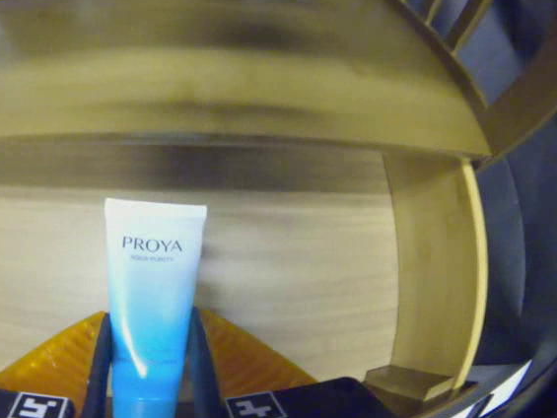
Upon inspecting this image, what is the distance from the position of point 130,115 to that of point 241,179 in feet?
0.479

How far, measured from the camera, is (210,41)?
0.170 meters

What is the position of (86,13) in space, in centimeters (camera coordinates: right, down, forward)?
(-12.5, -16.9, 15.9)

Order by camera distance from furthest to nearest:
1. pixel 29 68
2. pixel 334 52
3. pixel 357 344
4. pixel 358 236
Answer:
1. pixel 358 236
2. pixel 357 344
3. pixel 334 52
4. pixel 29 68

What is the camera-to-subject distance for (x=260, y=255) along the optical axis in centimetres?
25.9

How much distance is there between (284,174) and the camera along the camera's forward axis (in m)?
0.290

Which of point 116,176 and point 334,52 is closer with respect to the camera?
point 334,52

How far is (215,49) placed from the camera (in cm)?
16.8

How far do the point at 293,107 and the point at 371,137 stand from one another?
4.9 cm

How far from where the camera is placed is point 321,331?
25.1 cm

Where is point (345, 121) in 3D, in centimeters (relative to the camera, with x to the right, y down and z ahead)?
(4.1, -5.4, 17.2)

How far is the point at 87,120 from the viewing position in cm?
13.0

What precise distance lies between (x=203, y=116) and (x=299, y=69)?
0.075 metres

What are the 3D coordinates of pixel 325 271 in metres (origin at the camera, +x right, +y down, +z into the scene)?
(0.044, 0.061, 0.270)

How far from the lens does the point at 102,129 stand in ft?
0.432

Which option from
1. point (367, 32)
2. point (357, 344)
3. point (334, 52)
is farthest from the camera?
point (357, 344)

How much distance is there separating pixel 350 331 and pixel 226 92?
0.780 ft

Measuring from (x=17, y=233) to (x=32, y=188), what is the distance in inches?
1.98

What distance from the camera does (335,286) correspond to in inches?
10.56

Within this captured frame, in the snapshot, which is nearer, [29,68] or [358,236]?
[29,68]

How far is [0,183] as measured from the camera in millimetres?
210

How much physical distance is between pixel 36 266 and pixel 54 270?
18 millimetres

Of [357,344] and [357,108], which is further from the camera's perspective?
[357,344]
